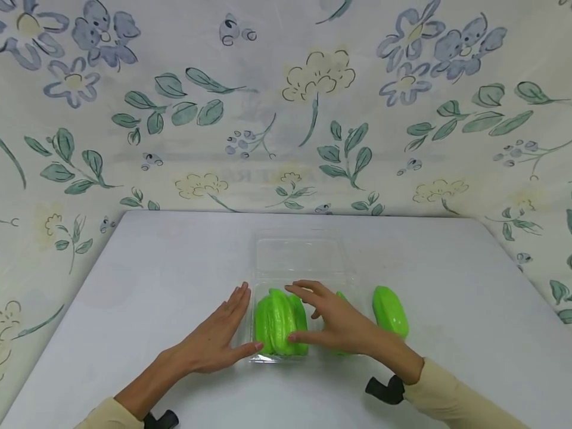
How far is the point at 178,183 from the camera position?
69.8 cm

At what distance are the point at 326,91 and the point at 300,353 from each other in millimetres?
528

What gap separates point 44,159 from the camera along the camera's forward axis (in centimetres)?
48.5

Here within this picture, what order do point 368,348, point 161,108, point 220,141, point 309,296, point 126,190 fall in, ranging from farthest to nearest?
point 126,190, point 220,141, point 161,108, point 309,296, point 368,348

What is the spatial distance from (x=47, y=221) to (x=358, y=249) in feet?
2.142

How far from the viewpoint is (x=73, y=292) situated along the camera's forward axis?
1.852ft

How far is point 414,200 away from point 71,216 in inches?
31.91

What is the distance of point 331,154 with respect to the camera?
2.128 feet

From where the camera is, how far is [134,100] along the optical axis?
533mm

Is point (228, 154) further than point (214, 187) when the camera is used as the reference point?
No

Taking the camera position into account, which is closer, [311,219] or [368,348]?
[368,348]

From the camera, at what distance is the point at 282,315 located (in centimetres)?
46.8

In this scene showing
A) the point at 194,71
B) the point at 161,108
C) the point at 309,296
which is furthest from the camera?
the point at 161,108

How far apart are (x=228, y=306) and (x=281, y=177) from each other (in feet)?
1.164

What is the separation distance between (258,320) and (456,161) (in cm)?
59.0

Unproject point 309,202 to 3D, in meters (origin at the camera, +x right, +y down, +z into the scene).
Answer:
(0.062, -0.035, 0.770)

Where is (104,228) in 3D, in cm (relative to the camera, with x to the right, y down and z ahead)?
(-44.8, 3.9, 68.0)

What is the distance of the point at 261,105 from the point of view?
55.6 cm

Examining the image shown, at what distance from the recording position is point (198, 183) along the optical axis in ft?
2.291

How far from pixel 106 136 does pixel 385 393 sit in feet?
2.330

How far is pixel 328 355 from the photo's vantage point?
0.502 meters

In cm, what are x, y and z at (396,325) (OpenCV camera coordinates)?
(19.6, 22.0, 51.5)

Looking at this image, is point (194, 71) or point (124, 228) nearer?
point (194, 71)
